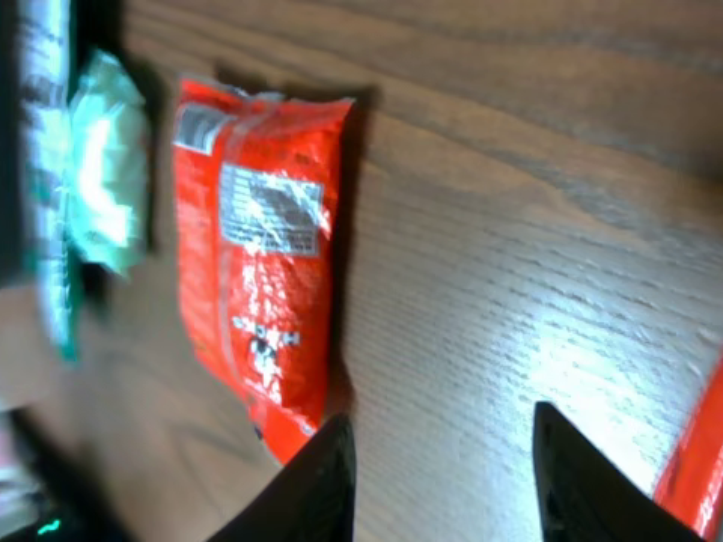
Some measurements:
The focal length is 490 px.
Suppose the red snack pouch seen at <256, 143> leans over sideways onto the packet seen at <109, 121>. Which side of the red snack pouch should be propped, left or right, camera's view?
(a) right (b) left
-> b
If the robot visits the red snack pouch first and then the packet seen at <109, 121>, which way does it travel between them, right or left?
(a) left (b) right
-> a
